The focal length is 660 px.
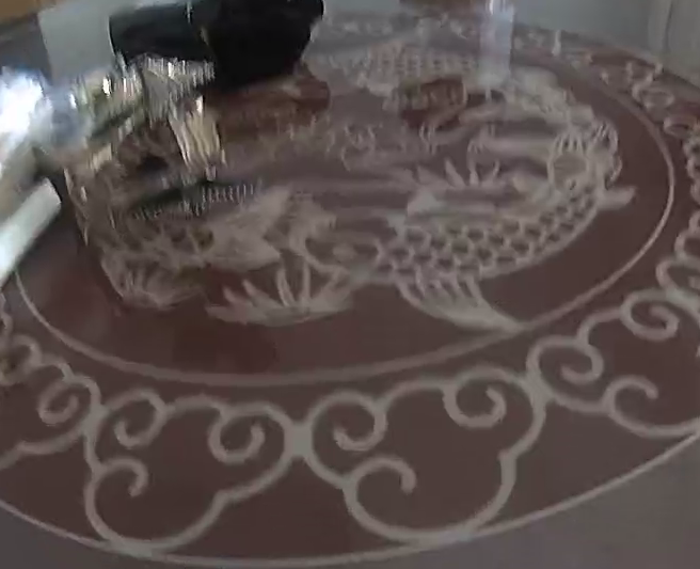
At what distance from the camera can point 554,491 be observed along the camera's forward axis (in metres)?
0.132

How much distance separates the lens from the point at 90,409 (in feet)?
0.549

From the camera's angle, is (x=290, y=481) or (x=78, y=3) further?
(x=78, y=3)

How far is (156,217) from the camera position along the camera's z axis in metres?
0.231

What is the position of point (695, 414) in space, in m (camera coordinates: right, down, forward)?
(0.083, 0.030, 0.141)

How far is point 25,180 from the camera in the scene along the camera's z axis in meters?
0.234

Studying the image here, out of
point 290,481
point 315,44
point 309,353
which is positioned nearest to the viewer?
point 290,481

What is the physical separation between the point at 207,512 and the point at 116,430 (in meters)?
0.038

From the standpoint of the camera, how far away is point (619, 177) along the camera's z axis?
220 millimetres

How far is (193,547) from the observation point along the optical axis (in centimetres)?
13.4

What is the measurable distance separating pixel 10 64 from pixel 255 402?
15.91 inches

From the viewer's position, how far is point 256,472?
0.478ft

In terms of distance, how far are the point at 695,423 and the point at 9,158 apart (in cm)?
22.3

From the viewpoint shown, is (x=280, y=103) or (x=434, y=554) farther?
(x=280, y=103)

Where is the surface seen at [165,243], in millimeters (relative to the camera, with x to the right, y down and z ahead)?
(-62, -15, 217)

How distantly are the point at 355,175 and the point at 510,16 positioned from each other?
0.192 metres

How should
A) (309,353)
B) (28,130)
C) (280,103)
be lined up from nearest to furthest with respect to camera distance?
(309,353), (28,130), (280,103)

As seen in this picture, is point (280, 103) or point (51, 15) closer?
point (280, 103)

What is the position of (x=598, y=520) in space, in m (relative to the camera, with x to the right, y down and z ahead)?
(0.051, 0.049, 0.125)

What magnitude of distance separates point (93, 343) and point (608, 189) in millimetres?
174

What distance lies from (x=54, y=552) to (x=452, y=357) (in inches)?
4.35

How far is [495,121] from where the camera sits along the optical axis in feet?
0.840

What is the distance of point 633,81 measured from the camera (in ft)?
0.929
